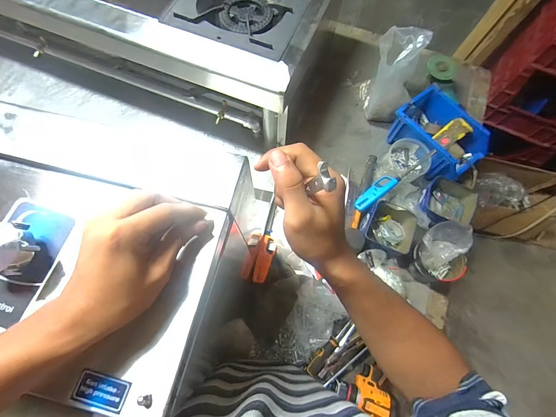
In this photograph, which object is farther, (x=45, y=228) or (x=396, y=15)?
(x=396, y=15)

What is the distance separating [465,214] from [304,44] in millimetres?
612

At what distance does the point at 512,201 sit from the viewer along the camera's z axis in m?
1.559

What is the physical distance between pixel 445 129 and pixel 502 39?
1.114m

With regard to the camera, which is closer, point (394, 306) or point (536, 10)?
point (394, 306)

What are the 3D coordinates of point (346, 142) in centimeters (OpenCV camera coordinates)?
(22.7, -22.0, 90.3)

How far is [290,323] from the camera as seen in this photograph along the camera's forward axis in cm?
66.6

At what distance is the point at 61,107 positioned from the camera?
2.999 feet

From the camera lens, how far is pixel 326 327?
64.8 cm

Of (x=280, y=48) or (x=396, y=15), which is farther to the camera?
(x=396, y=15)

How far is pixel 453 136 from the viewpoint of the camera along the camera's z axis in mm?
778

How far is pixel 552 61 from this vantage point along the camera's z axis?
1.082 meters

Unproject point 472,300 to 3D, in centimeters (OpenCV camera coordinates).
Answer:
(92.8, 43.8, 129.4)

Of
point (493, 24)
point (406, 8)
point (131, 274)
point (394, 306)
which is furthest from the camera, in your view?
point (406, 8)

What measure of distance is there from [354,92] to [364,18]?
1289mm

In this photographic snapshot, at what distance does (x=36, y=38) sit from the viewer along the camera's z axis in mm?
849

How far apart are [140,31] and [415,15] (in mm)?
1769

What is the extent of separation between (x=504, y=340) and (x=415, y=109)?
1430mm

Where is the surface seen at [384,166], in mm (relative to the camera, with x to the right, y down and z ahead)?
(326, -129, 831)

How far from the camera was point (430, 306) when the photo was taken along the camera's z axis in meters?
0.716

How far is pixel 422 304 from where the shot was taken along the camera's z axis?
715 millimetres

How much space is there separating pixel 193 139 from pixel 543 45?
144.8 centimetres

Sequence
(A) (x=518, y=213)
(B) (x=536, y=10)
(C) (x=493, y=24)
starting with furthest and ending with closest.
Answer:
1. (A) (x=518, y=213)
2. (C) (x=493, y=24)
3. (B) (x=536, y=10)
